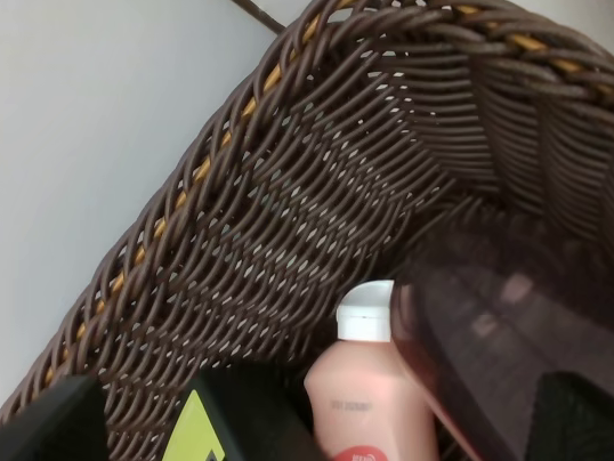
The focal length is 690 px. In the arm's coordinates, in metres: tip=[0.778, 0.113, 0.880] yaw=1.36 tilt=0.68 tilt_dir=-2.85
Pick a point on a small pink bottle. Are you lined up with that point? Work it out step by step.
Small pink bottle: at (370, 418)
Spot straight below the gripper: (435, 375)
Gap right in the picture ≈ -0.021 m
Gap up in the picture ≈ -0.014 m
Picture right, in the arm's axes = (cos(yaw), sin(yaw)) = (cos(1.36), sin(1.36)) = (0.209, 0.978)
Picture up, in the arm's axes = (-sin(yaw), cos(yaw)) = (-0.978, 0.209)
Move = gap right × picture right + gap up × picture up = -0.021 × (0.209, 0.978) + (-0.014) × (-0.978, 0.209) = (0.009, -0.023) m
Target = tip + move = (0.778, 0.113) + (0.009, -0.023) = (0.787, 0.090) m
Length of the move = √(0.009² + (-0.023)²) = 0.025 m
Lined up (within 0.02 m)? 0.025 ≥ 0.02, so no
